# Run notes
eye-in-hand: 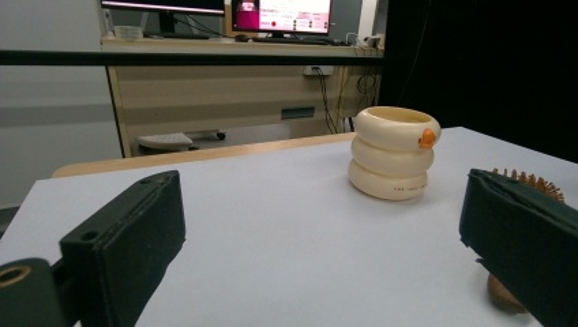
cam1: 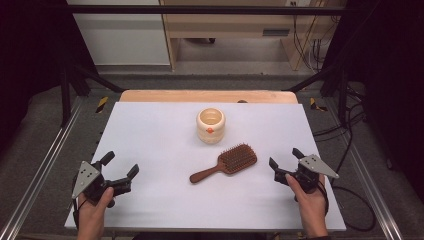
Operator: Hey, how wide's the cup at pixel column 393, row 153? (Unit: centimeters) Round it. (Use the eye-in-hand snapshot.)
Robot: 10 cm
